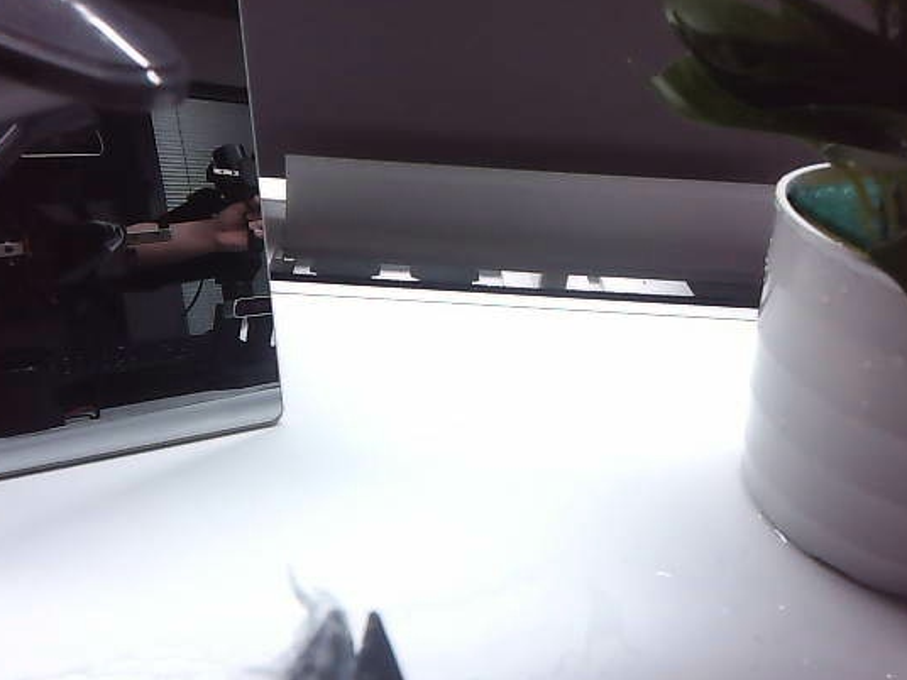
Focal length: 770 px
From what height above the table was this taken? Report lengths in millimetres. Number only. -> 227
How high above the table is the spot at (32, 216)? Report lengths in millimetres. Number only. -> 118
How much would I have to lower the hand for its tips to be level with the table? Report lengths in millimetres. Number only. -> 147
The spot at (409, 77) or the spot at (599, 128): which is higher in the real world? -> spot at (409, 77)
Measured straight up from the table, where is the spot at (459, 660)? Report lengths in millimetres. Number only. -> 0
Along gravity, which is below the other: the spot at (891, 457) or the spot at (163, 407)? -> spot at (163, 407)
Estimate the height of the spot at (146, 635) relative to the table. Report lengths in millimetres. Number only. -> 0
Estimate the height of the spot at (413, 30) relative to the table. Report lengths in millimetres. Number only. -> 147
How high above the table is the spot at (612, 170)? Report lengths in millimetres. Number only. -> 58
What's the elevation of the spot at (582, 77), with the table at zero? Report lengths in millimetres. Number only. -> 123
